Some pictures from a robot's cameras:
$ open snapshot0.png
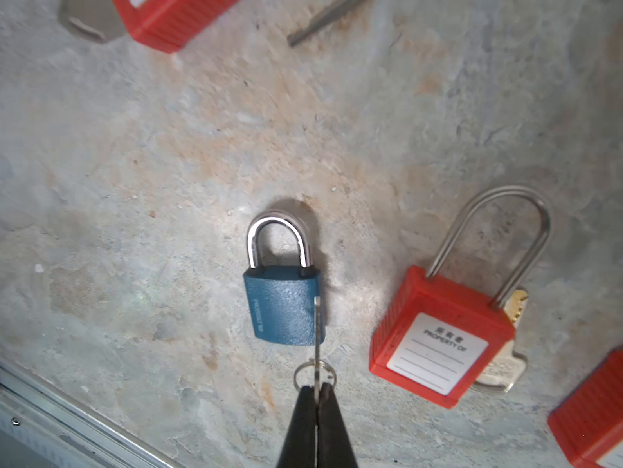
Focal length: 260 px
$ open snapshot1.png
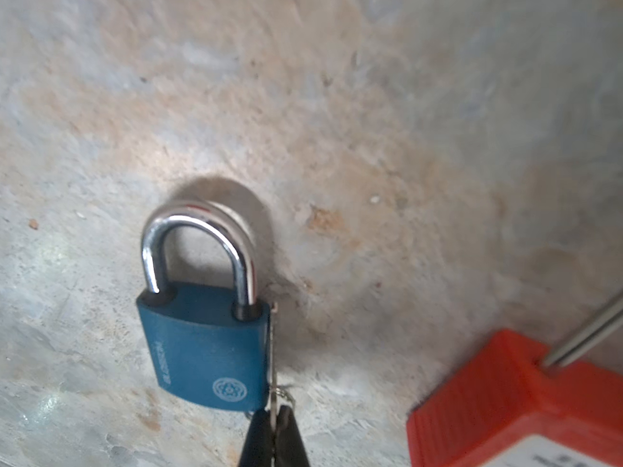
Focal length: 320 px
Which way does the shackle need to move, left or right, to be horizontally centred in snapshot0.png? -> Left
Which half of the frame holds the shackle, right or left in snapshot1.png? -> Left
